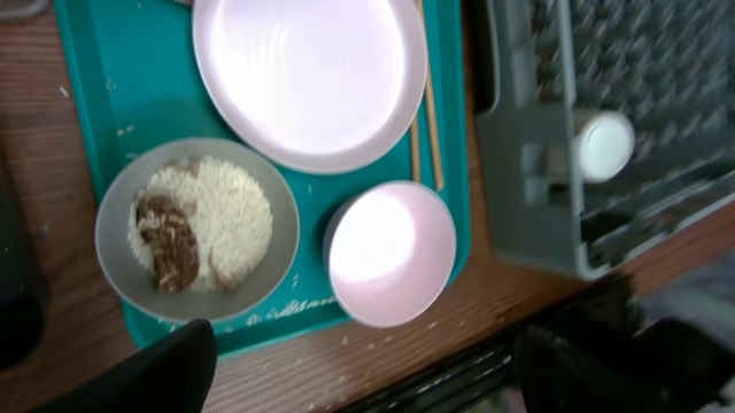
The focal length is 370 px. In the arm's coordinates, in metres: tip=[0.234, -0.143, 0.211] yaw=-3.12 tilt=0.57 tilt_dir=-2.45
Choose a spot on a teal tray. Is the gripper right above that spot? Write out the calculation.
Teal tray: at (144, 103)
Where the gripper would land: (242, 224)
Error right in the image ≈ -0.060 m
Error up in the image ≈ 0.084 m
Image right, in the arm's axes = (cos(yaw), sin(yaw)) = (cos(-3.12), sin(-3.12)) = (-1.000, -0.022)
Image up, in the arm's axes = (-sin(yaw), cos(yaw)) = (0.022, -1.000)
Move = error right · image right + error up · image up = -0.060 · (-1.000, -0.022) + 0.084 · (0.022, -1.000) = (0.062, -0.083) m
Target = tip + move = (0.234, -0.143) + (0.062, -0.083) = (0.296, -0.226) m
Distance to move = √(0.062² + (-0.083)²) = 0.104 m
Lined up (within 0.02 m)? 0.104 ≥ 0.02, so no
